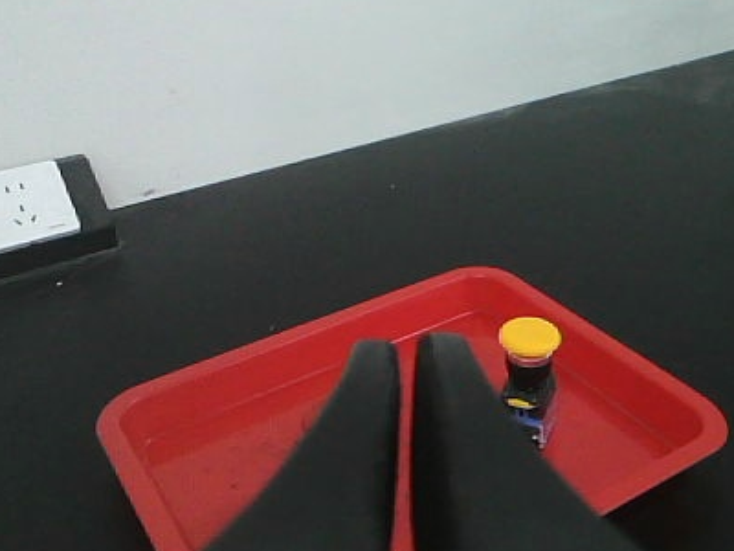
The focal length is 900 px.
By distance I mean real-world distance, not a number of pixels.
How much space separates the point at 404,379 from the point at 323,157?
0.48 m

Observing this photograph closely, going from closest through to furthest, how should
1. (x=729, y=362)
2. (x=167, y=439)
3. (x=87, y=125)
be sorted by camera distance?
(x=167, y=439), (x=729, y=362), (x=87, y=125)

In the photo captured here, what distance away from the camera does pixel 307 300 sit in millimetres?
780

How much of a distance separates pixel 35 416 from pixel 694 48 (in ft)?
3.48

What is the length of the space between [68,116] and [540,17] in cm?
59.5

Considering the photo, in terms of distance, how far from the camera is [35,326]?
2.537 feet

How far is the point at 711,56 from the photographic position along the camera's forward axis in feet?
4.38

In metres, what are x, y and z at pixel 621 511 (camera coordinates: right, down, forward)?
(0.149, 0.136, 0.546)

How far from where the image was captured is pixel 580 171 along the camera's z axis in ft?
3.23

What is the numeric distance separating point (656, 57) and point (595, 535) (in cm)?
131.7

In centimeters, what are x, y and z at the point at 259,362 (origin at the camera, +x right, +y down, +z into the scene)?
(-7.5, 6.1, 65.7)

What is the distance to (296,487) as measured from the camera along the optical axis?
0.09m

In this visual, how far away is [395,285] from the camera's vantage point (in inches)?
31.22

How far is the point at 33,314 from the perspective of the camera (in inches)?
31.04

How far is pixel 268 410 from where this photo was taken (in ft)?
2.13

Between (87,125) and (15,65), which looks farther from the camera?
(87,125)

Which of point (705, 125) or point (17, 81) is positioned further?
point (705, 125)

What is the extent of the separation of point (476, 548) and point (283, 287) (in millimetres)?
731

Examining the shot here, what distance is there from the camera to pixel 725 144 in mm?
1026

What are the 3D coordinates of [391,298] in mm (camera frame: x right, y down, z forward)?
(20, 18, 714)

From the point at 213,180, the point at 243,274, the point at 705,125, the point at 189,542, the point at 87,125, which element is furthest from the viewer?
the point at 705,125

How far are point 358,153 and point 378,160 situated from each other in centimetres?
3.3

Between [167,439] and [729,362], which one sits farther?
[729,362]
